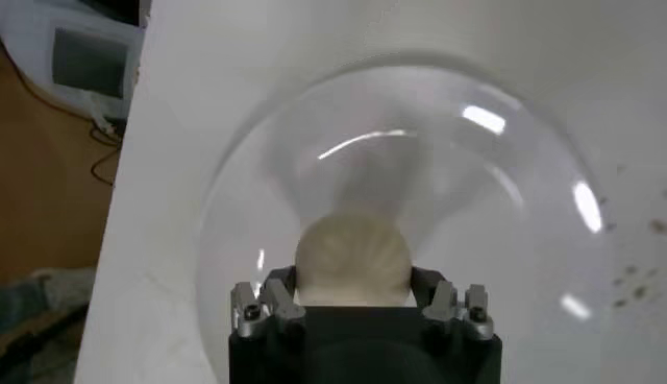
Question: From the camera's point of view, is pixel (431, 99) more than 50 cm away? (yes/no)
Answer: No.

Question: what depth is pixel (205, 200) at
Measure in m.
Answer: Approx. 0.275 m.

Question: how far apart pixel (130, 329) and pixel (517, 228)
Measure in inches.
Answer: Approx. 12.8 in.

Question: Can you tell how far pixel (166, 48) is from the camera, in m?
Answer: Approx. 0.270 m.

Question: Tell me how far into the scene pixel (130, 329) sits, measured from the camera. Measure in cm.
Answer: Approx. 27.9 cm.

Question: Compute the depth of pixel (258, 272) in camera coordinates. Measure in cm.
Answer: Approx. 27.3 cm.

